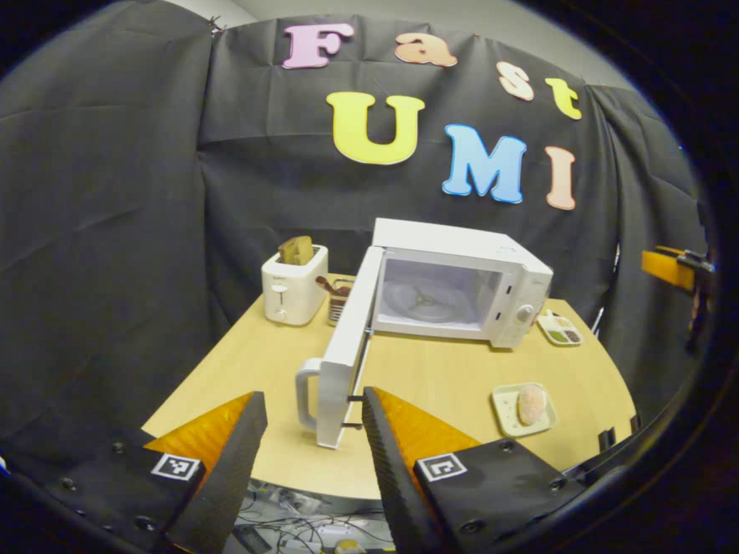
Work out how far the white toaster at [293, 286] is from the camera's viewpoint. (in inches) 25.6
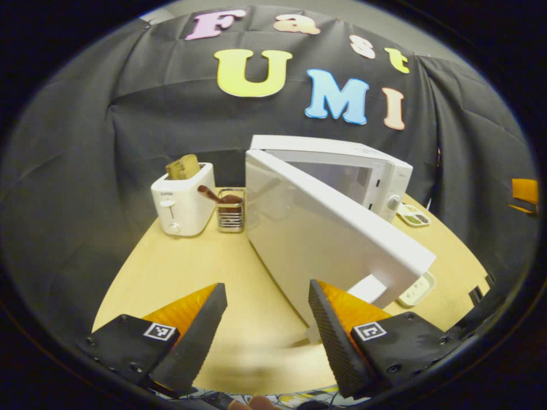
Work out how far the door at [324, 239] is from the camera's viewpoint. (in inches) 7.4
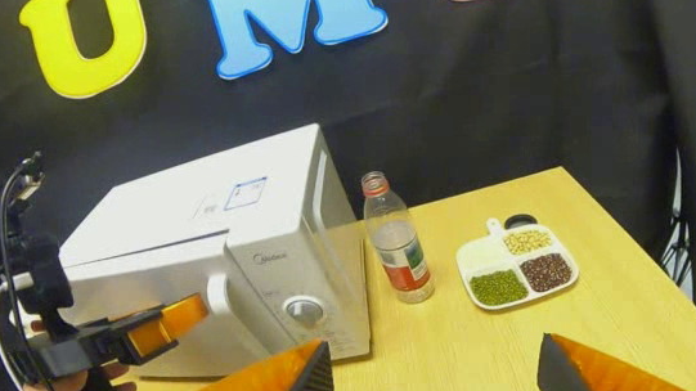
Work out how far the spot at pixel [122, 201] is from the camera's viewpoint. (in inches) 23.5
